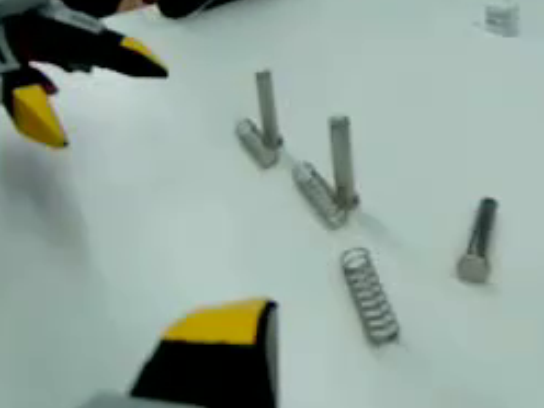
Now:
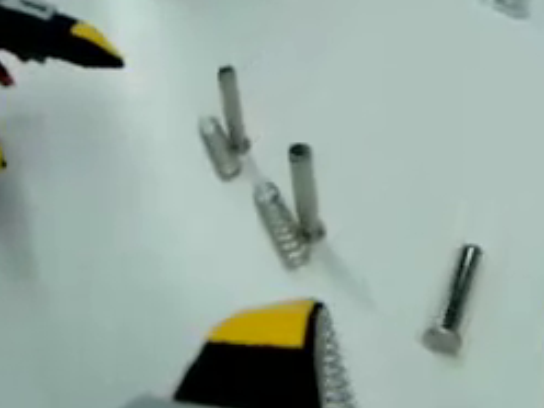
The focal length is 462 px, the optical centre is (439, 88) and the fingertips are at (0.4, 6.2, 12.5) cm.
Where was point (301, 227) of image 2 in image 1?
[339, 195]
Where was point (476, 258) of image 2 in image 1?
[494, 208]
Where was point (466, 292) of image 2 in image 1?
[489, 231]
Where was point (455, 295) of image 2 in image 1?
[479, 232]
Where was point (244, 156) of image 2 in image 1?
[279, 149]
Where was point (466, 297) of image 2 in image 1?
[489, 234]
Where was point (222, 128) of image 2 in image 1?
[258, 127]
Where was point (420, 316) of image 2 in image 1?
[449, 256]
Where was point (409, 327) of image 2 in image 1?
[441, 266]
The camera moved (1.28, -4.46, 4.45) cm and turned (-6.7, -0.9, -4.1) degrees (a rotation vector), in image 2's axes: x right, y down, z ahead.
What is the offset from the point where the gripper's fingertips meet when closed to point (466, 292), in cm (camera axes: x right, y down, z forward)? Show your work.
In image 1: (489, 231)
Lens distortion: too large to triangulate
Depth ≈ 19.8 cm
Right of the camera ≈ 1.2 cm
Down from the camera ≈ 9.4 cm
Offset = (right, down, depth) - fingertips = (1.2, 9.4, 19.8) - (0.4, 6.2, 12.5) = (0.8, 3.2, 7.3) cm
Between the fingers? no
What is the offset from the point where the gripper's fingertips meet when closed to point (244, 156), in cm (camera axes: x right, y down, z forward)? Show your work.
In image 1: (279, 149)
Lens distortion: large, but it has little effect on this depth
Corrected for the turn = (279, 149) rotated by (6.7, 0.9, 4.1) degrees = (286, 83)
Shift in y = 83 - 156 = -73 px
Pixels from centre = 83 - 88 = -5 px
Depth = (focal length · move down - pixels from centre · move ahead) / shift = (462 · (-4.46) - (-5) · 4.45) / (-73) = (-2060.52 - (-22.25)) / (-73) = -2038.27 / (-73) = 27.9 cm
Right of the camera ≈ -12.7 cm
Down from the camera ≈ 4.4 cm
Offset = (right, down, depth) - fingertips = (-12.7, 4.4, 27.9) - (0.4, 6.2, 12.5) = (-13.1, -1.8, 15.4) cm
Between the fingers? no
